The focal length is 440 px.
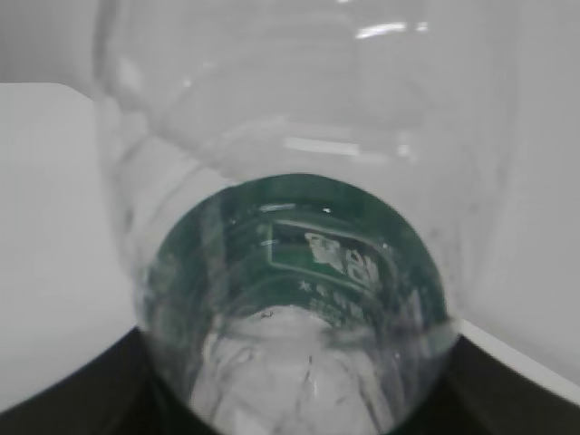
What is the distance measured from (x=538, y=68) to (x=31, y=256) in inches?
17.38

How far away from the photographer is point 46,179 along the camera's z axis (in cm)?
50.3

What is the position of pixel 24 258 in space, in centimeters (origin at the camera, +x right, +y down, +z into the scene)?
(-22.6, 4.9, 37.8)

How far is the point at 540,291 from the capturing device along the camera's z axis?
1.311ft

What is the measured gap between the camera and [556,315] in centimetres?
39.8

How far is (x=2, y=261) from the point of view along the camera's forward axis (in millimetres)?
370

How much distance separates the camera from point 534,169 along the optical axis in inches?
14.60

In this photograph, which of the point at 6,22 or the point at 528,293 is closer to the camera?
the point at 528,293

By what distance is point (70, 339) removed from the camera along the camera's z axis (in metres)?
0.314

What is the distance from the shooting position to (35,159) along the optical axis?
0.538 m

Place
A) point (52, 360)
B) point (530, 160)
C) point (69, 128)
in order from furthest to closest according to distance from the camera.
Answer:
1. point (69, 128)
2. point (530, 160)
3. point (52, 360)

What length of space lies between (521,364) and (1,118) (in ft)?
2.298

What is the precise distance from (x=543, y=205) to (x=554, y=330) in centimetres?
11.8

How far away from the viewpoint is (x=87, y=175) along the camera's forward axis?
1.748 feet

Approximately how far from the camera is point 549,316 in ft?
1.316

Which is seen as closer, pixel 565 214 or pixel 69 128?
pixel 565 214

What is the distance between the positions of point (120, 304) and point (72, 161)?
0.902ft

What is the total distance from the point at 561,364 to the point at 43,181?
0.554m

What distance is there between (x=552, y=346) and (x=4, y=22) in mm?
859

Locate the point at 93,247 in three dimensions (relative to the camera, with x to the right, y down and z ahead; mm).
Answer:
(-183, 43, 413)

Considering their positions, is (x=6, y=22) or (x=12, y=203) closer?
(x=12, y=203)

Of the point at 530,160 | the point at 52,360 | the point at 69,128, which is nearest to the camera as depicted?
the point at 52,360

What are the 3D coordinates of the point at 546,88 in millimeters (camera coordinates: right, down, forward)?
(197, -88, 349)
